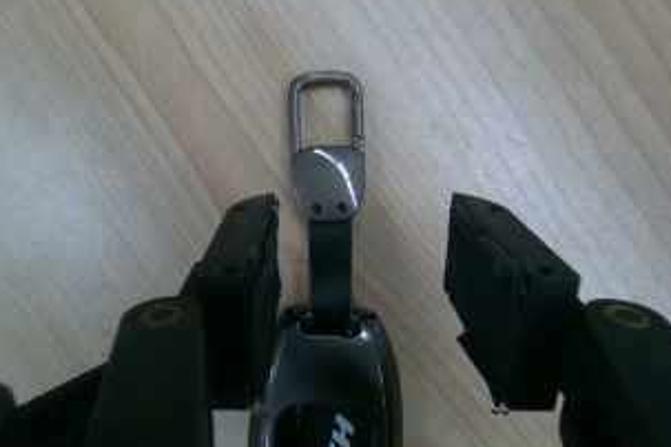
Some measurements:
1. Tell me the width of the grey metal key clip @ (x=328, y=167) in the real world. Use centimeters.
2.1 centimeters
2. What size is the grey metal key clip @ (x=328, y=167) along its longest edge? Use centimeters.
4.3 centimeters
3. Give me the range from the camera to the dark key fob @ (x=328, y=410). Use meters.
0.129 meters
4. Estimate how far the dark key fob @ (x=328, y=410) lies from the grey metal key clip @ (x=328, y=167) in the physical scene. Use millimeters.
66 millimeters
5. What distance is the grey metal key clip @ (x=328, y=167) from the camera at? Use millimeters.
133 millimeters
